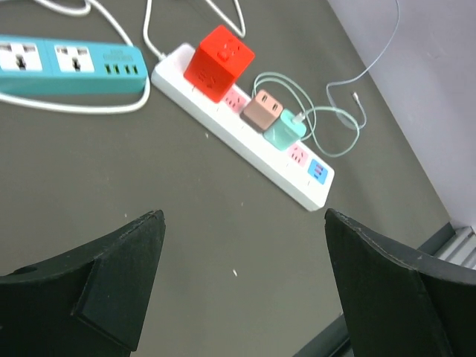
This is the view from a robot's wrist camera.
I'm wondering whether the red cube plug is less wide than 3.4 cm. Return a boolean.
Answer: false
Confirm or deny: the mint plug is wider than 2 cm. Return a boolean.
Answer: true
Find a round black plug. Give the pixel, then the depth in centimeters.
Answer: can't see any round black plug
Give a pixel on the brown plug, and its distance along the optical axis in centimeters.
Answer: (264, 110), 37.8 cm
